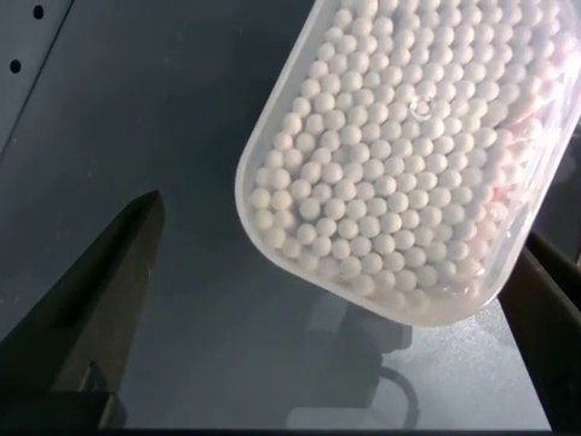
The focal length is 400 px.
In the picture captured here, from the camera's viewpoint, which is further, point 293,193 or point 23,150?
point 23,150

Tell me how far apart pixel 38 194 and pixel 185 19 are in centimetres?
10.5

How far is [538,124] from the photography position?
0.084m

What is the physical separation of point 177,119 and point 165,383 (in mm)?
116

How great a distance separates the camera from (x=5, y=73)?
0.555 feet

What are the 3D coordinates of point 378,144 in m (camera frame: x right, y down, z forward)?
(0.019, -0.016, 0.086)

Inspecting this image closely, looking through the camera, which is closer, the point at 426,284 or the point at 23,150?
the point at 426,284

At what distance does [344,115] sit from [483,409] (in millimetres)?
139

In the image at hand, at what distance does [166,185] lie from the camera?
0.175 meters

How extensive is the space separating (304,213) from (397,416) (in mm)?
118

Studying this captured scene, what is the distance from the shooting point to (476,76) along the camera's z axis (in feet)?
0.283

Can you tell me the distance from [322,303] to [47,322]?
110mm

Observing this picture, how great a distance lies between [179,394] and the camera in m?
0.167

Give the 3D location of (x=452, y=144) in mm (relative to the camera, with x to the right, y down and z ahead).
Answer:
(35, -16, 86)

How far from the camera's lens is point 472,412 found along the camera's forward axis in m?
0.158

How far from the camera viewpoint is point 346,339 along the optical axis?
0.536ft

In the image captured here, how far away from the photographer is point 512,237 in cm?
8.5

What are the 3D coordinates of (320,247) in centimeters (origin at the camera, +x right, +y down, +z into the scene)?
(0.6, 0.6, 8.4)

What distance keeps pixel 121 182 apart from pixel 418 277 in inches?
5.58

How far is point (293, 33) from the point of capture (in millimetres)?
177

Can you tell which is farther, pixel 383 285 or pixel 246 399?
pixel 246 399
